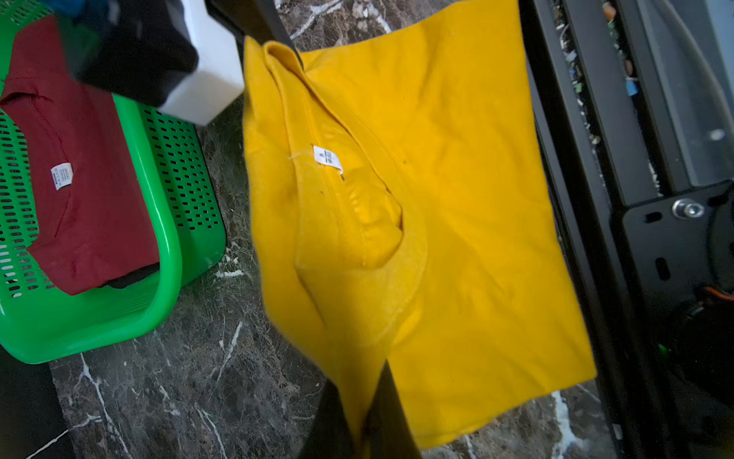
| nearer item, the point at (492, 381) vs the point at (137, 271) | The point at (492, 381). |
| direct distance the point at (337, 409)–the point at (519, 65) | 23.5 cm. |
| the point at (519, 65) range from camera | 19.2 cm. |
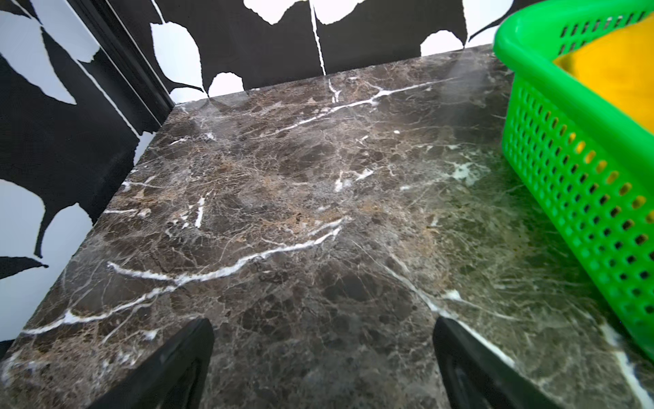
| nearer item, the point at (51, 133) vs the point at (188, 388) | The point at (188, 388). |
| direct distance the point at (450, 21)–the point at (51, 133) | 54.0 cm. |
| the point at (207, 35) range from camera | 35.1 cm. |
